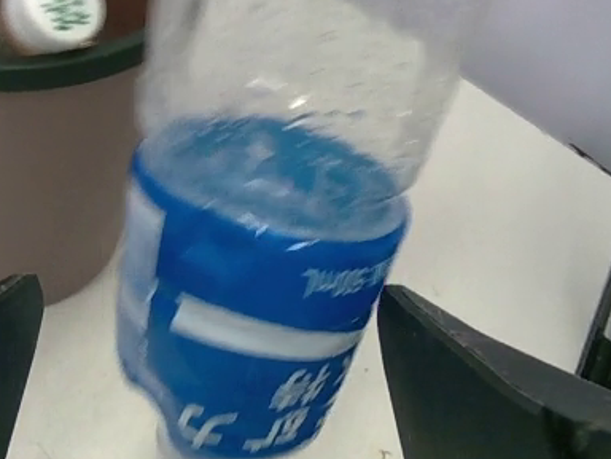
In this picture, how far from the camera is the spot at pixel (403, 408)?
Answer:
132 mm
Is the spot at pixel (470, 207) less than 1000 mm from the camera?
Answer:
yes
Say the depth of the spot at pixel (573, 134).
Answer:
756 mm
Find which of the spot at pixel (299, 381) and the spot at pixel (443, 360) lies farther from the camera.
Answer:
the spot at pixel (299, 381)
